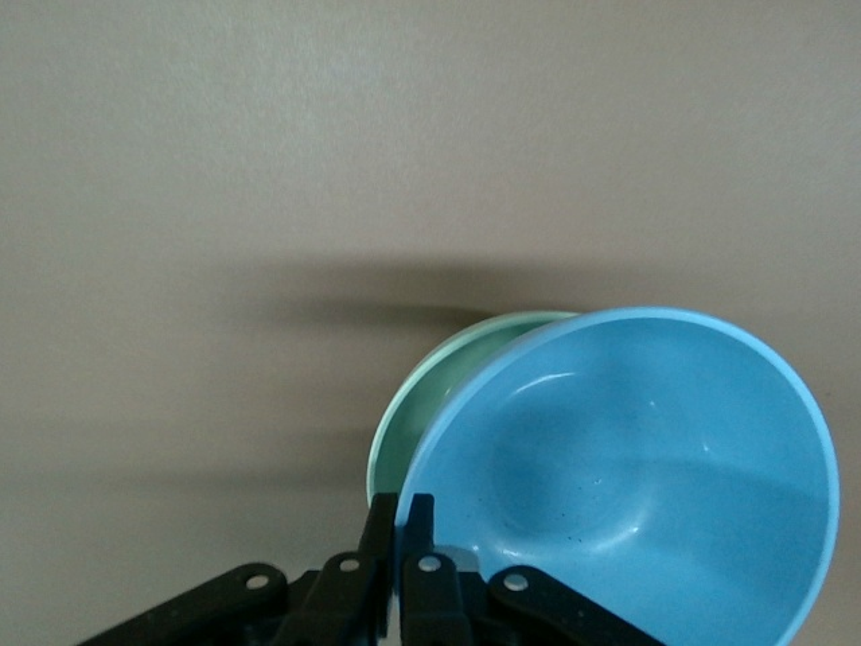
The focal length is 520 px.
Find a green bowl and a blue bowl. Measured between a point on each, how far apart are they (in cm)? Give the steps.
Green bowl: at (464, 350), depth: about 19.7 cm
Blue bowl: at (638, 454), depth: about 18.9 cm
Difference in the image plane: about 7.3 cm
Depth difference = 19.7 - 18.9 = 0.8 cm
Distance = sqrt(difference in the image plane^2 + depth difference^2) = sqrt(7.3^2 + 0.8^2) = 7.3 cm
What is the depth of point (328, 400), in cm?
24.2
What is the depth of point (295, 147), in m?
0.21
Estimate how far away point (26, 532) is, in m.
0.24
